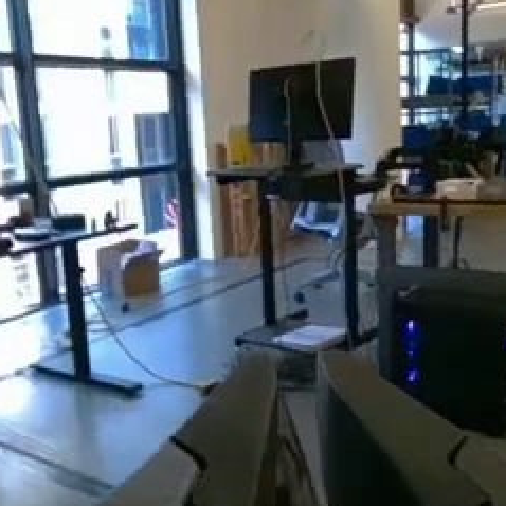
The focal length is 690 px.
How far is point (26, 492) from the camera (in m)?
2.375
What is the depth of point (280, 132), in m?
3.216
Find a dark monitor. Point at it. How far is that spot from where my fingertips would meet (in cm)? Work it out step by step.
Where the fingertips would meet: pixel (306, 373), depth ≈ 10.9 cm
Dark monitor: pixel (303, 87), depth ≈ 311.5 cm
Ahead = object depth - fingertip depth = 311.5 - 10.9 = 300.6 cm
Right of the fingertips ≈ 28.0 cm
Down from the fingertips ≈ -78.8 cm
Distance = sqrt(ahead^2 + right^2 + down^2) = sqrt(300.6^2 + 28.0^2 + (-78.8)^2) = 312.0 cm
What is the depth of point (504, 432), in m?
2.615
